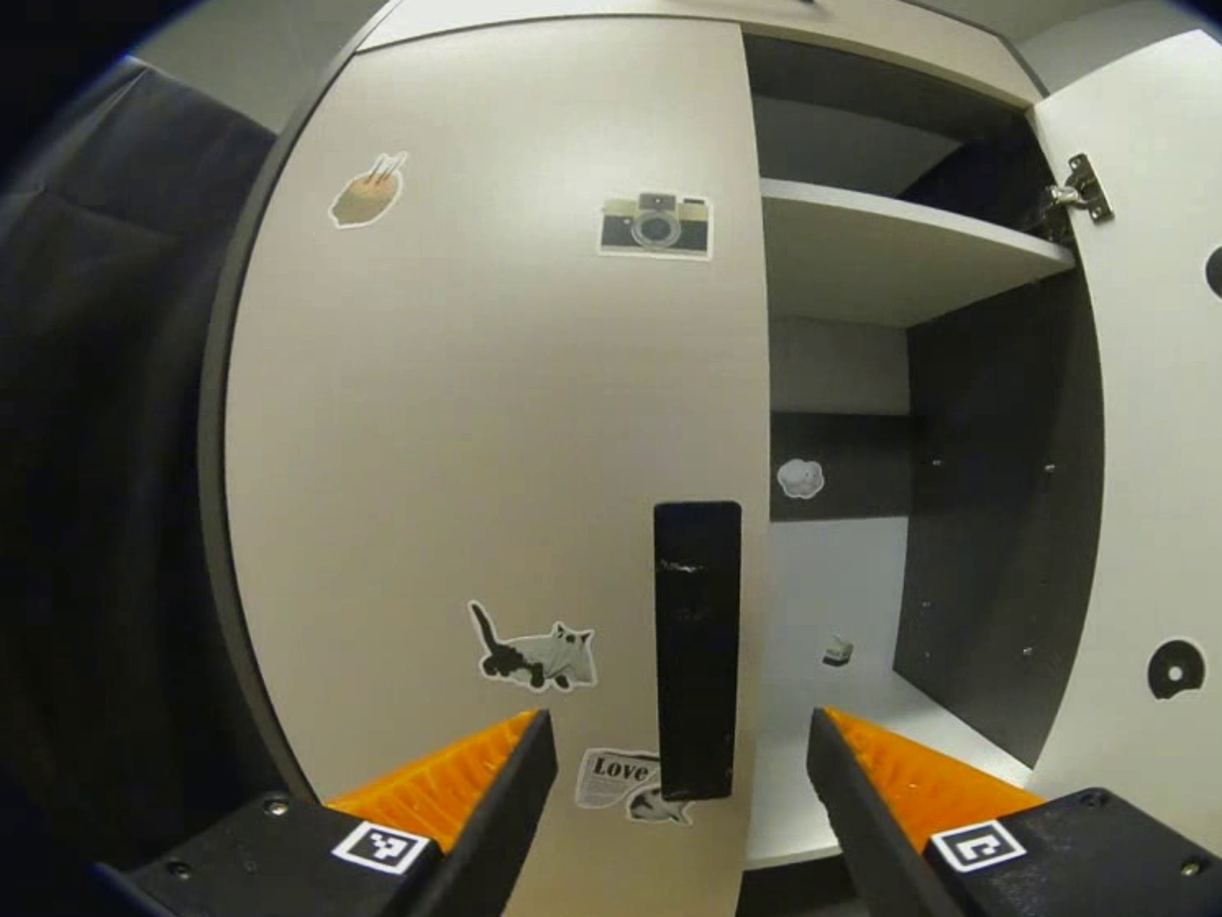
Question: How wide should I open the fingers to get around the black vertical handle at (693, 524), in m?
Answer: 0.029 metres.

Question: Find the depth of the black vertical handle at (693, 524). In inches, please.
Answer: 6.9 inches.

